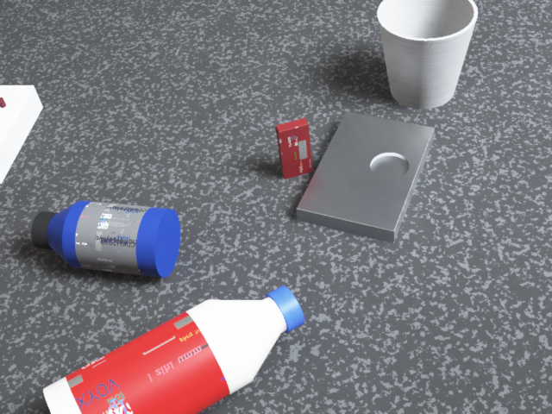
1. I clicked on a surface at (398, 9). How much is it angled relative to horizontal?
81 degrees
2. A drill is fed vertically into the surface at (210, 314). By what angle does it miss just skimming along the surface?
81 degrees
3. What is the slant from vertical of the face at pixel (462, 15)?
9 degrees
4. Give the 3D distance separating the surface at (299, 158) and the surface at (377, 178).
0.068 m
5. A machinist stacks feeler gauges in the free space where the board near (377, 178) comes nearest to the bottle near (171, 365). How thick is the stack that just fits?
0.091 m
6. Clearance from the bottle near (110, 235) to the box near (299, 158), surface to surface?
0.102 m
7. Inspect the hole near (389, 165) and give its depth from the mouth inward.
0.004 m
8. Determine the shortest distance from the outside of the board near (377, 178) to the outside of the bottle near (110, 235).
0.094 m
